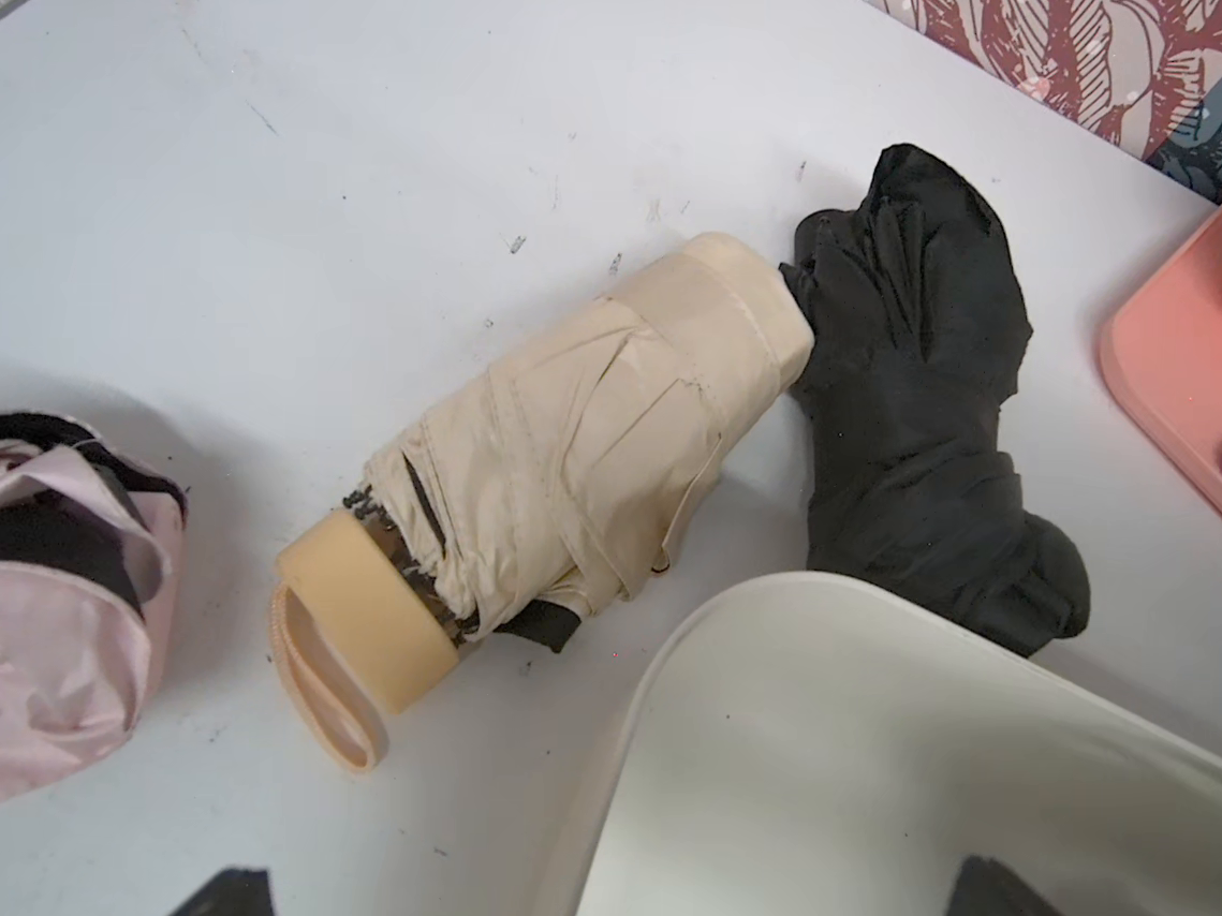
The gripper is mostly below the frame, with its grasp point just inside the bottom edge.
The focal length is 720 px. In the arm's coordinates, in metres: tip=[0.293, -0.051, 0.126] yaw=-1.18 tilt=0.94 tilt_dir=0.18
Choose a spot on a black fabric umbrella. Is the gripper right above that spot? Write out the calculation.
Black fabric umbrella: pixel (901, 282)
Where the gripper would land: (497, 872)
Gap right in the image ≈ 0.121 m
Gap up in the image ≈ 0.170 m
Image right, in the arm's axes = (cos(yaw), sin(yaw)) = (cos(-1.18), sin(-1.18)) = (0.381, -0.925)
Image up, in the arm's axes = (-sin(yaw), cos(yaw)) = (0.925, 0.381)
Move = gap right × image right + gap up × image up = 0.121 × (0.381, -0.925) + 0.170 × (0.925, 0.381) = (0.203, -0.047) m
Target = tip + move = (0.293, -0.051) + (0.203, -0.047) = (0.496, -0.098) m
Distance to move = √(0.203² + (-0.047)²) = 0.208 m
Lined up (within 0.02 m)? 0.208 ≥ 0.02, so no
